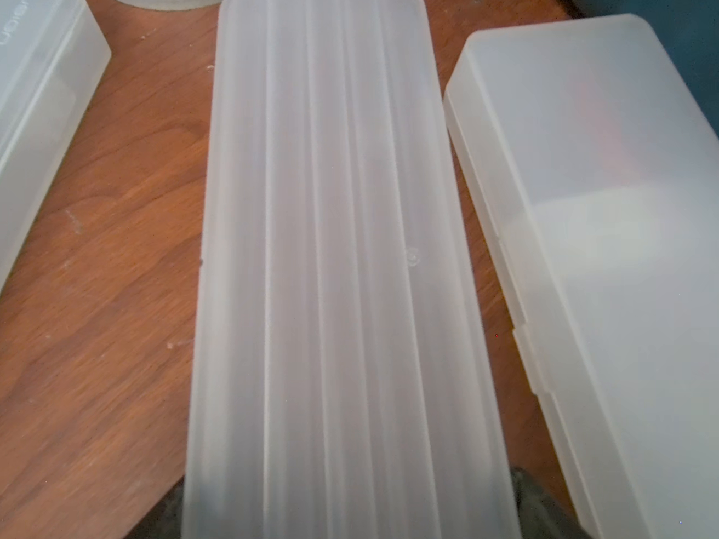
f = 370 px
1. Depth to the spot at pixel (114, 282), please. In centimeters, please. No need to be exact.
12 cm
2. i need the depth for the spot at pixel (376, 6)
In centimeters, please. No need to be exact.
14 cm
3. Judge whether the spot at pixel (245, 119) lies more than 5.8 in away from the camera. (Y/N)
N
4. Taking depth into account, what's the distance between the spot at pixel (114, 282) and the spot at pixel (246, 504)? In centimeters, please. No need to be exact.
8 cm
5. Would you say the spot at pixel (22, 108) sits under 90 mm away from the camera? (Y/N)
N
